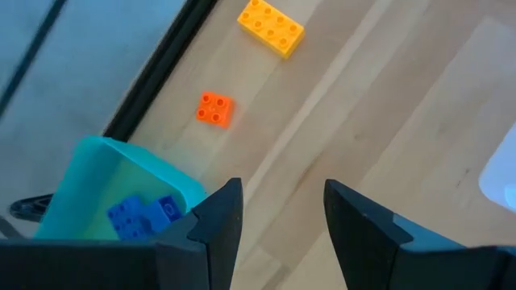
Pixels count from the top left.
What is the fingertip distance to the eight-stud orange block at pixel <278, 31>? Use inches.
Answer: 8.2 inches
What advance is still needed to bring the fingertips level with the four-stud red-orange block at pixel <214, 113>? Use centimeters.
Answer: 17.2 centimeters
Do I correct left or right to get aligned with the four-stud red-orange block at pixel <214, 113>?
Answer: left
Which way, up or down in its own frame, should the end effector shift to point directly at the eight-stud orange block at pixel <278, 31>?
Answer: up
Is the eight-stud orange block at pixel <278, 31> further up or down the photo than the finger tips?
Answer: up
